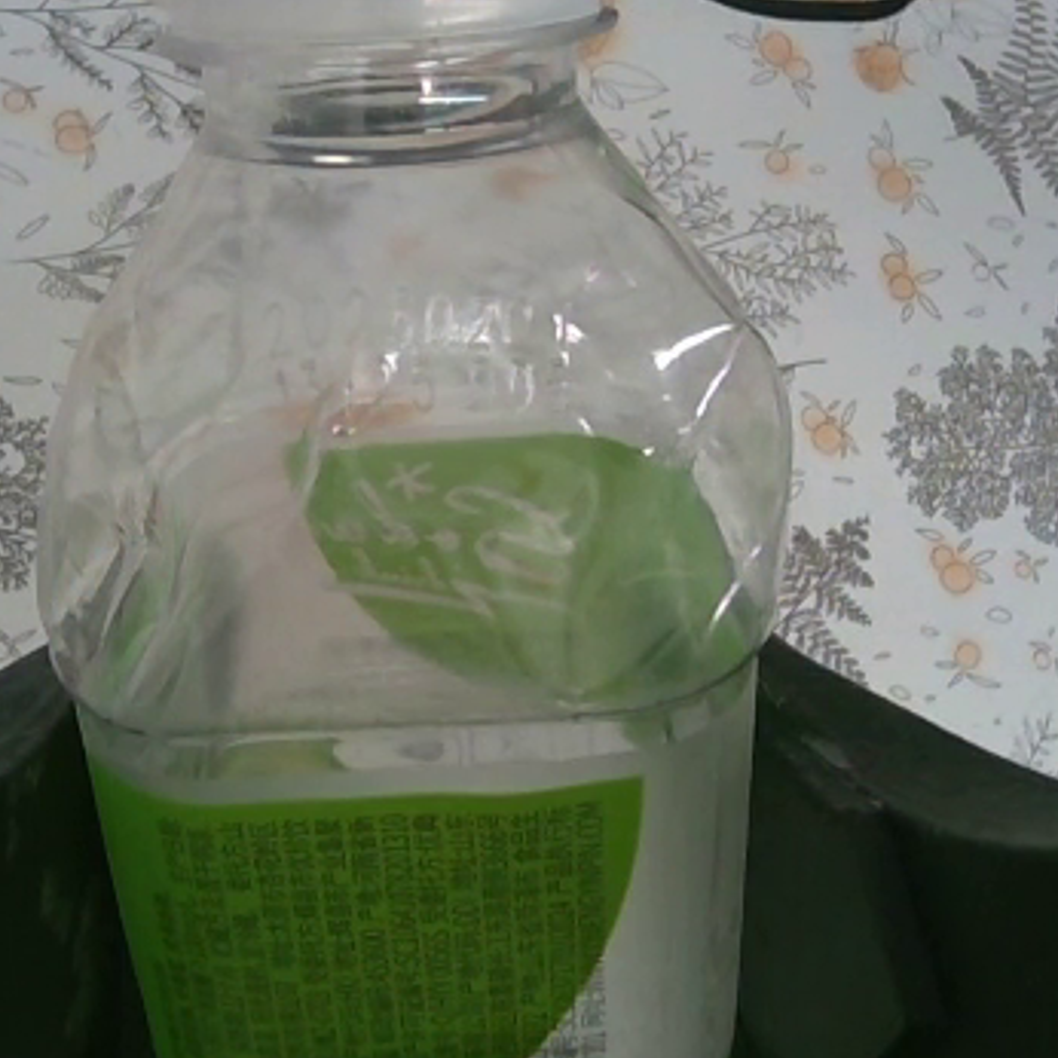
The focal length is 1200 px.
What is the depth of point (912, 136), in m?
0.411
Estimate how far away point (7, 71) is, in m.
0.353
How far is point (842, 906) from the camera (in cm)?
7.0
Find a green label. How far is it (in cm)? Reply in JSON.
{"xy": [353, 961], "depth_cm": 8.3}
